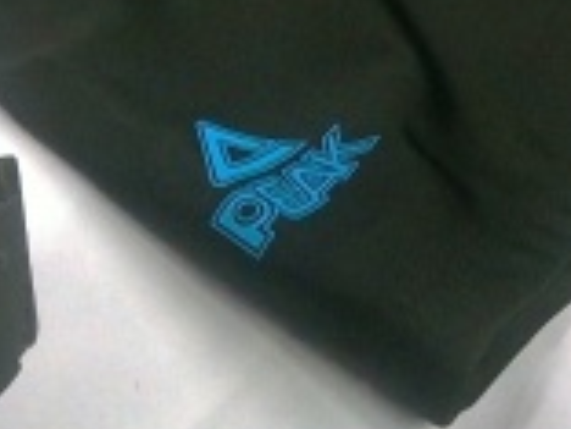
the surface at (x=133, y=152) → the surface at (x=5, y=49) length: 0.04 m
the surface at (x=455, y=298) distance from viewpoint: 0.15 m
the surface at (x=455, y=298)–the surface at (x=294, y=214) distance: 0.03 m
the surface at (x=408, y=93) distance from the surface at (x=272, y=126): 0.03 m
